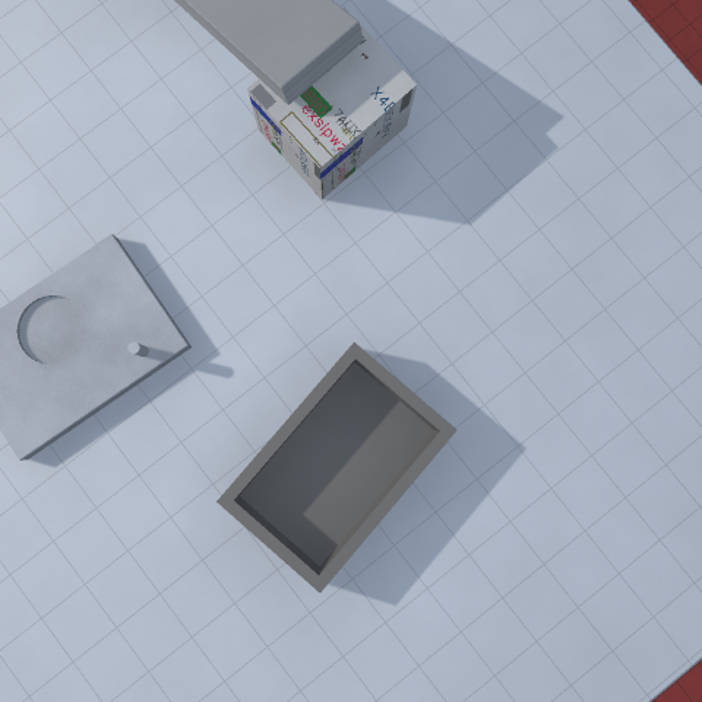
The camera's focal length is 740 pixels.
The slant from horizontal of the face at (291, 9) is 18 deg.
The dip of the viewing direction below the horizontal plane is 85 deg.
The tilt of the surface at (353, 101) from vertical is 90 deg.
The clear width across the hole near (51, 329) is 4 cm.
